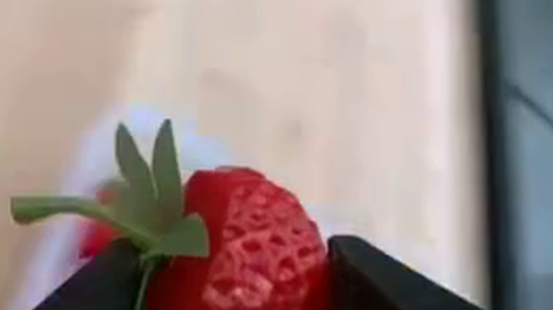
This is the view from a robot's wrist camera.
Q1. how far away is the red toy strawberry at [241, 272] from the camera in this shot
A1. 3.7 in.

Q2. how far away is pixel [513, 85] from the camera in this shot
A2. 22.1 in.

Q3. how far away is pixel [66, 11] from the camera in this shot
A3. 11.6 in.

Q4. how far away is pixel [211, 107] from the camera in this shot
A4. 13.6 in.

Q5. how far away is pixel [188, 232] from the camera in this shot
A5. 3.7 in.

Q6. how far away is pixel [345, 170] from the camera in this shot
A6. 16.3 in.

